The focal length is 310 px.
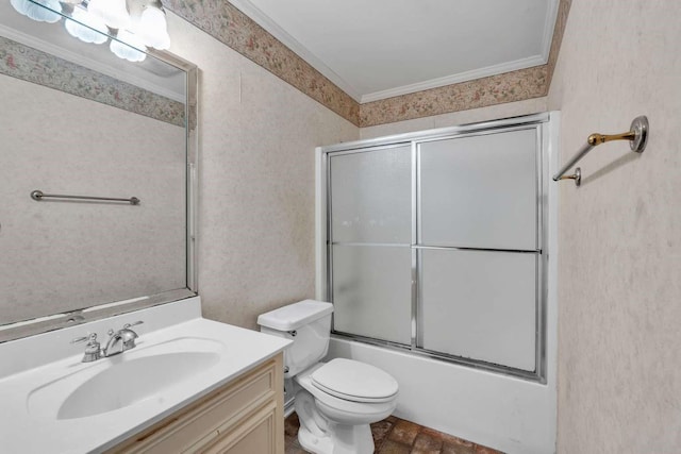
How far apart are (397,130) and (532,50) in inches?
42.9

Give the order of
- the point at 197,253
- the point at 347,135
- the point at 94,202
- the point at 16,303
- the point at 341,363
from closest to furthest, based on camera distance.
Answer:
the point at 16,303
the point at 94,202
the point at 197,253
the point at 341,363
the point at 347,135

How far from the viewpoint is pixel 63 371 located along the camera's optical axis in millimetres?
930

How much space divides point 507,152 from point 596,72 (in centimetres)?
86

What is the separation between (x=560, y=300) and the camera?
1.47 metres

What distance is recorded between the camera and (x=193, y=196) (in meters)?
1.40

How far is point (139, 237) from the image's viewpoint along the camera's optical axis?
1233 mm

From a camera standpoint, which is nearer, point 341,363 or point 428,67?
point 341,363

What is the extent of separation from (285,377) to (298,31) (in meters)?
2.08

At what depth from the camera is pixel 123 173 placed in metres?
1.18

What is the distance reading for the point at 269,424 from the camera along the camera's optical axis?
3.58 feet

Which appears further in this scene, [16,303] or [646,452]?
[16,303]

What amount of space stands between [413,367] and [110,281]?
65.7 inches

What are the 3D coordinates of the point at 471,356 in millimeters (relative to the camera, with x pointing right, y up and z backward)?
(771, -761, -1800)

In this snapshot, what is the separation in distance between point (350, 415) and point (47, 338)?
3.96 feet

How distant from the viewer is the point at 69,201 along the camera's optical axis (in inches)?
40.8

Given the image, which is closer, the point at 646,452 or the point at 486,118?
the point at 646,452

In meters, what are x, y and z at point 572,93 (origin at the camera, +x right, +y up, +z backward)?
(0.92, 0.53, -1.21)

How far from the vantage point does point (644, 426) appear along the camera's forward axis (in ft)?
1.78

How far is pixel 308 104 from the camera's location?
220 centimetres

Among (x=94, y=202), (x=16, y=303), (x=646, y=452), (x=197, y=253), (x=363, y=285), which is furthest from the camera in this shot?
(x=363, y=285)

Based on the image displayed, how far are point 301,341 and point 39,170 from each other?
1337 mm

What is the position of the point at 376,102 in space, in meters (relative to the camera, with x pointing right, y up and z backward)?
(0.33, 1.15, -2.84)
